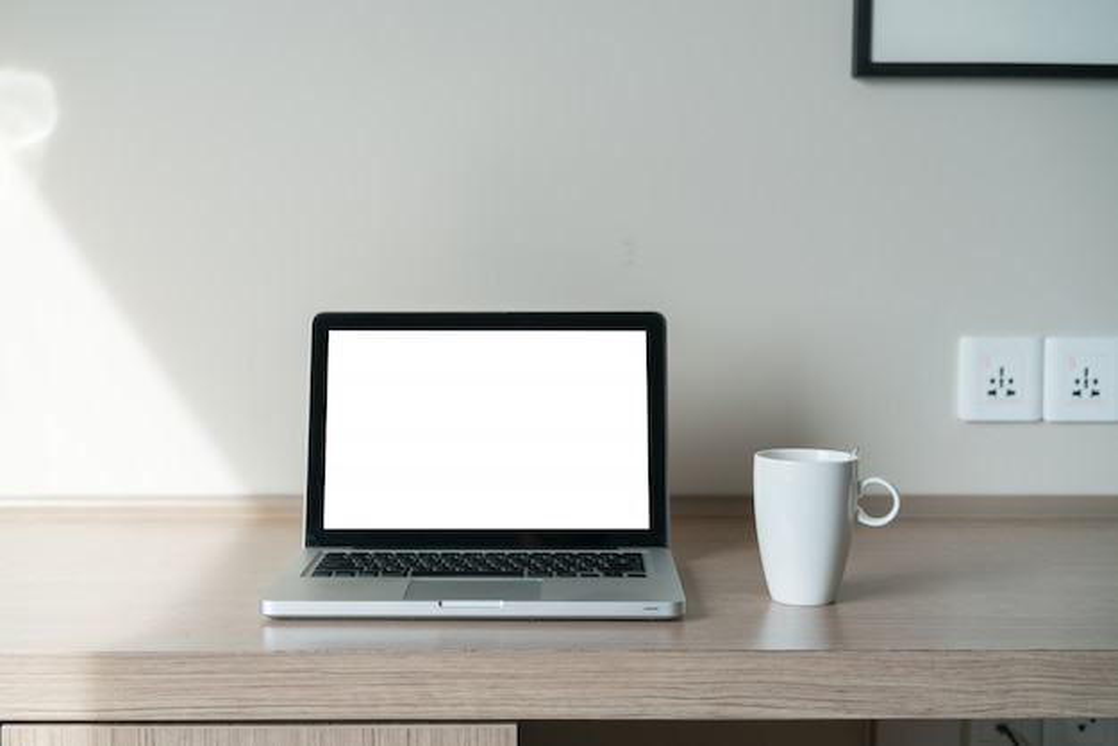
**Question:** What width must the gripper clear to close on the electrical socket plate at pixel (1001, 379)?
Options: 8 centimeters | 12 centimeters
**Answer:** 8 centimeters

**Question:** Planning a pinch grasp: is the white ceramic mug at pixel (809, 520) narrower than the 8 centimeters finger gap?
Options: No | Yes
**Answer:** No

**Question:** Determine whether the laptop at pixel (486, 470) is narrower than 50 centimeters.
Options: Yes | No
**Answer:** Yes

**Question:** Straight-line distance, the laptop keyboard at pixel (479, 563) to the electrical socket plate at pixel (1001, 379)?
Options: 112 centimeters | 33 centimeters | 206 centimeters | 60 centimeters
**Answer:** 60 centimeters

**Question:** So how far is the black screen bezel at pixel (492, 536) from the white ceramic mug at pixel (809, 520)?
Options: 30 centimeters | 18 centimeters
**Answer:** 30 centimeters

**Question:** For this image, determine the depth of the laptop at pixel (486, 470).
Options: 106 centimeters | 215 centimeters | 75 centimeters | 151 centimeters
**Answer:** 151 centimeters

